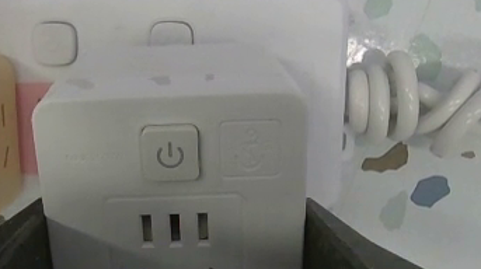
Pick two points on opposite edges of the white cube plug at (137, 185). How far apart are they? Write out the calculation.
True size ≈ 5.7 cm
Edges: (42, 188), (304, 182)
Apparent size = √((304 - 42)² + (188 - 182)²) = 262 px
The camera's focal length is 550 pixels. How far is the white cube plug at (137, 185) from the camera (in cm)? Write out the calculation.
Distance from the camera = focal length × true size / apparent size = 550 × 5.7 / 262 = 12.0 cm
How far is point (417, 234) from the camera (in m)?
0.23
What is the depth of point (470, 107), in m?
0.18
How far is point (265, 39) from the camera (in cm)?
19.0
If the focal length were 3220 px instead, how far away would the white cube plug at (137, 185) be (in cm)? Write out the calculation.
Distance from the camera = focal length × true size / apparent size = 3220 × 5.7 / 262 = 70.1 cm
